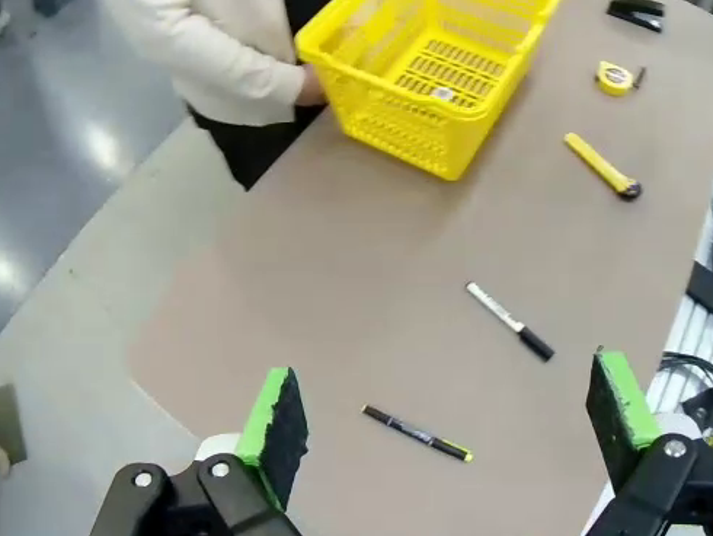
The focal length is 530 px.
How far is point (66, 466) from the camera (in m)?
1.225
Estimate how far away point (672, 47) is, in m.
0.929
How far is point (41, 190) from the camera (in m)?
1.783
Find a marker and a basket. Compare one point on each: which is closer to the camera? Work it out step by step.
Marker: at (527, 335), depth: about 61.7 cm
Basket: at (421, 51), depth: about 87.4 cm
Depths: 61.7 < 87.4
Answer: marker
